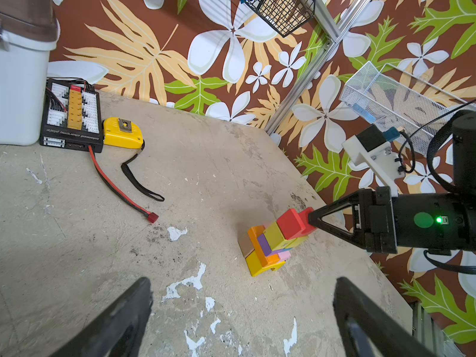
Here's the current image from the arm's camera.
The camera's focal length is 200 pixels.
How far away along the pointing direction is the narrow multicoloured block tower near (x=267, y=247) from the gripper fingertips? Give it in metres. Around 0.156 metres.
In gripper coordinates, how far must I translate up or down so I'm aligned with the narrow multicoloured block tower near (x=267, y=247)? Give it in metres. 0.131 metres down.
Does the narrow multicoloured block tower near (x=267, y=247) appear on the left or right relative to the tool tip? Right.
